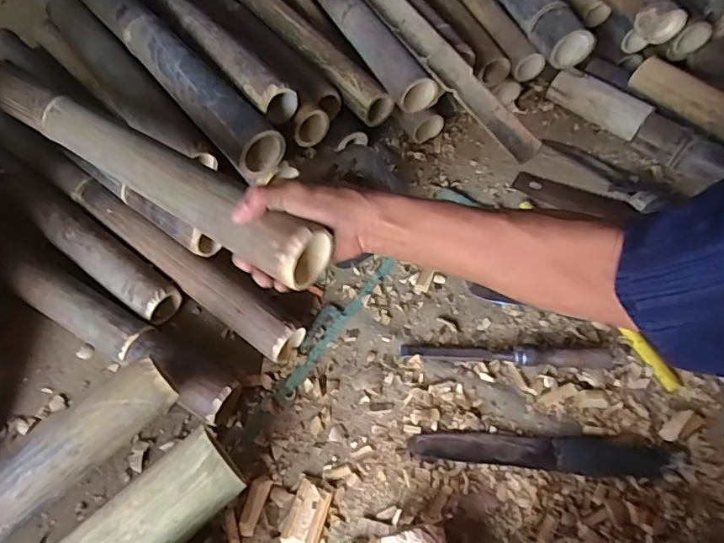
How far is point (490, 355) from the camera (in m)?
0.631
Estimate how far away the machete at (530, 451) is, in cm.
57.7
